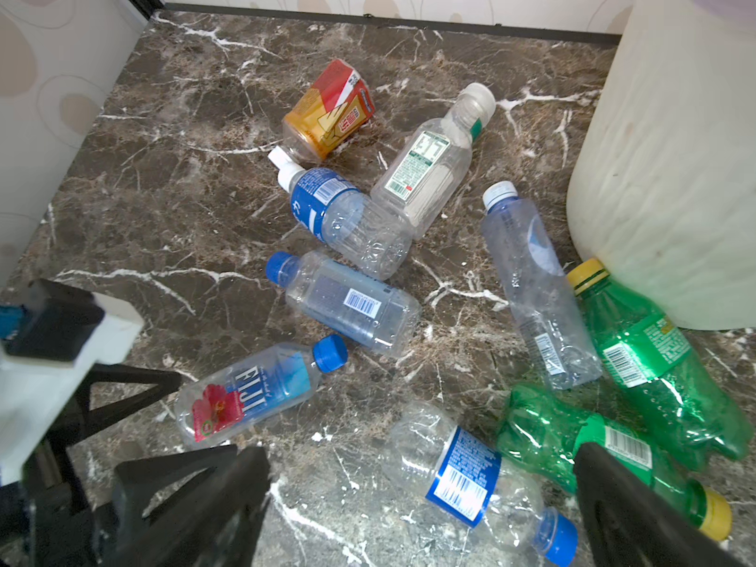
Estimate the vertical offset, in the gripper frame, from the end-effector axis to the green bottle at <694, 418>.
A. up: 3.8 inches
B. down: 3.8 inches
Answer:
B. down: 3.8 inches
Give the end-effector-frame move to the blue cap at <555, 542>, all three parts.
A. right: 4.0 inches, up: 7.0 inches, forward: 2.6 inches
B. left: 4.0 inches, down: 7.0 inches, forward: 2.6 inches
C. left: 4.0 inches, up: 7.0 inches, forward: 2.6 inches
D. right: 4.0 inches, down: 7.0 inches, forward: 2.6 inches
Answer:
D. right: 4.0 inches, down: 7.0 inches, forward: 2.6 inches
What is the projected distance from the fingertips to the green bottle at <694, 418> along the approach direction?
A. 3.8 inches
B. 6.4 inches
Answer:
A. 3.8 inches
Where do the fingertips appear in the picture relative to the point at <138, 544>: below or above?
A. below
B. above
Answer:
B. above
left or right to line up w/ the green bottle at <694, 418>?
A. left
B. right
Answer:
B. right
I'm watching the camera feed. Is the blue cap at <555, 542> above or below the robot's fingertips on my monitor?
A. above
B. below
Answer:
B. below
